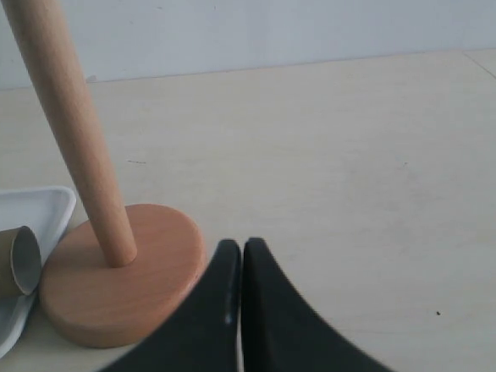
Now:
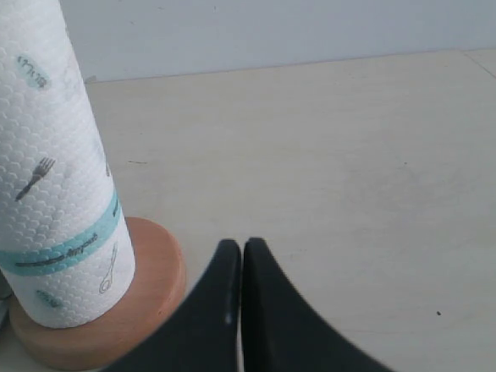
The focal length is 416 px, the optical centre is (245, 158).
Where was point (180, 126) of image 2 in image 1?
[180, 126]
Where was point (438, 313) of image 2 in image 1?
[438, 312]
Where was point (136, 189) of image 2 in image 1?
[136, 189]
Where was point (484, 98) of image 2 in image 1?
[483, 99]
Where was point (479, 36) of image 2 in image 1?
[478, 38]
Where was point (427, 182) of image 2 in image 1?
[427, 182]
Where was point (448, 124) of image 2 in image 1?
[447, 125]
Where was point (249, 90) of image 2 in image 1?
[249, 91]
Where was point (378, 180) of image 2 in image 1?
[378, 180]
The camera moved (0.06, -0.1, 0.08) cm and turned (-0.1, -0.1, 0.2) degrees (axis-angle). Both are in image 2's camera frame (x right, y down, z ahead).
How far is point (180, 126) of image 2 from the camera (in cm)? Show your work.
Match in image 1: (180, 126)
Lens distortion: small
Corrected for the turn = (180, 126) rotated by (0.1, 0.1, -0.2) degrees = (181, 126)
Shift in x = 181 − 180 = 1 px, too small to triangulate
Estimated depth ≈ 52.2 cm
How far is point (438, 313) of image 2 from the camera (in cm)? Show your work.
Match in image 1: (438, 312)
Lens distortion: small
Corrected for the turn = (438, 312) rotated by (0.1, 0.1, -0.2) degrees = (439, 311)
Shift in y = 311 − 313 = -2 px, too small to triangulate
Estimated depth ≈ 28.2 cm
